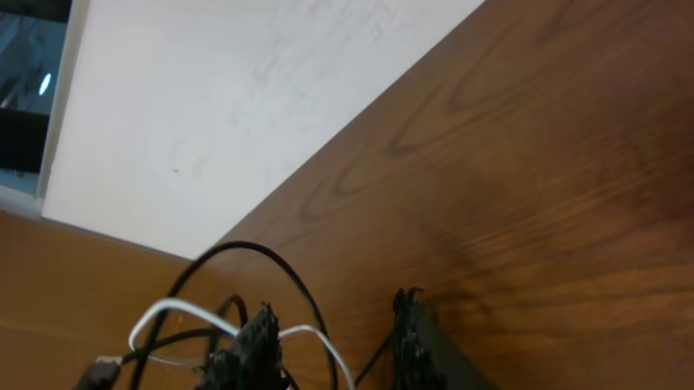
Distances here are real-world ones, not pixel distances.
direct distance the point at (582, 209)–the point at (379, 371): 21.9 cm
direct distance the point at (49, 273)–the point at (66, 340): 14.2 cm
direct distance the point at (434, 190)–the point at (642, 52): 18.9 cm
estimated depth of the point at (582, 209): 27.9 cm
